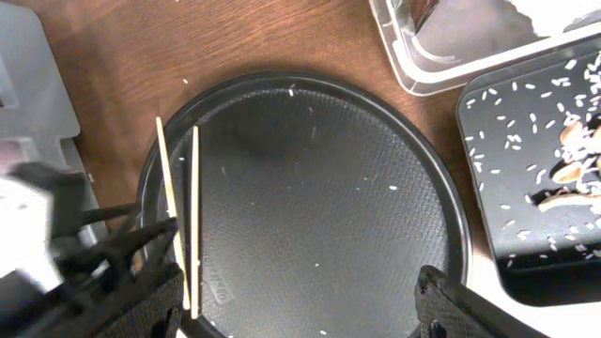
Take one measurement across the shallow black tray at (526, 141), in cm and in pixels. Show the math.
Actual size ≈ 19.6 cm
Opposite edges: (528, 59), (528, 304)
Size in pixels = 304 - 59 = 245 px
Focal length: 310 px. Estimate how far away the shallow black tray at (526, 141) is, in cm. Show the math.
Depth = focal length * actual size / size in pixels = 310 * 19.6 / 245 = 24.8 cm
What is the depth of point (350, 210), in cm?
30.5
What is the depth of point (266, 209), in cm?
33.3
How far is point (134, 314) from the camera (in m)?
0.069
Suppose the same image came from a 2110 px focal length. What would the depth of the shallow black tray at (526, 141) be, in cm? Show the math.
Depth = focal length * actual size / size in pixels = 2110 * 19.6 / 245 = 168.8 cm
